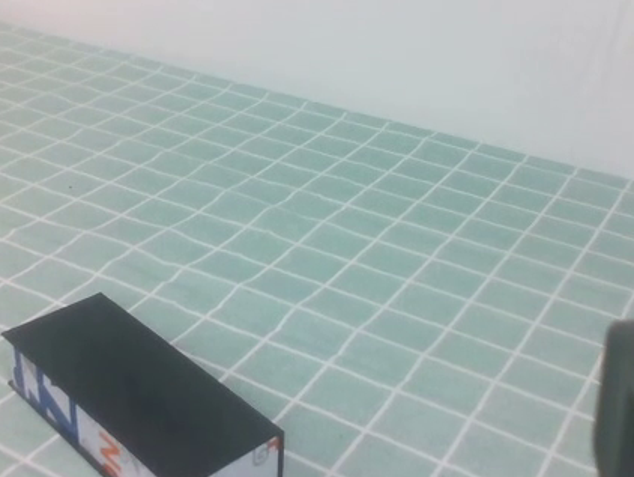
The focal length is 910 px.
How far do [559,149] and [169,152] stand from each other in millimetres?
382

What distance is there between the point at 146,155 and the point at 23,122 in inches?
5.91

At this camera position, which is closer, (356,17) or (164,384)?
(164,384)

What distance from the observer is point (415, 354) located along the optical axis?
0.634m

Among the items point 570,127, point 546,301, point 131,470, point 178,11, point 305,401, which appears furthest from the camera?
point 178,11

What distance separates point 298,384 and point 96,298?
5.54 inches

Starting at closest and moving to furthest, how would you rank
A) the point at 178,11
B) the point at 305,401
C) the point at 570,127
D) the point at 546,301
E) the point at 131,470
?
1. the point at 131,470
2. the point at 305,401
3. the point at 546,301
4. the point at 570,127
5. the point at 178,11

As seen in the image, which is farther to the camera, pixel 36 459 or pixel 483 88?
pixel 483 88

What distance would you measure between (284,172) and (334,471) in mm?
400

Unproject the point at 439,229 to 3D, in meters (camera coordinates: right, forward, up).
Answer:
(0.107, 0.793, 0.008)

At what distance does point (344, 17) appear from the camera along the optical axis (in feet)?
3.091

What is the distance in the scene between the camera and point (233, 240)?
75.7 cm

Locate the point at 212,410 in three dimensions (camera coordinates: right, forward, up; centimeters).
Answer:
(-5.7, 50.0, -9.3)

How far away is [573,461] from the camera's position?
21.63 inches

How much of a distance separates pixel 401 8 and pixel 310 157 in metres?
0.174

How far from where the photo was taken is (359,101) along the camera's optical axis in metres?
0.980

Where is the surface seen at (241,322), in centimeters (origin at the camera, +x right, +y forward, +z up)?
(-5.5, 65.7, -6.1)

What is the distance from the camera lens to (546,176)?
0.898 meters

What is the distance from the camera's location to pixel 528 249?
773 millimetres

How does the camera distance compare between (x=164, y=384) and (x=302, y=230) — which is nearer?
(x=164, y=384)

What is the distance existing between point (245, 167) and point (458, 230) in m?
0.220

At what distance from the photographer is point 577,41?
827 mm

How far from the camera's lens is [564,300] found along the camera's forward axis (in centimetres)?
70.6
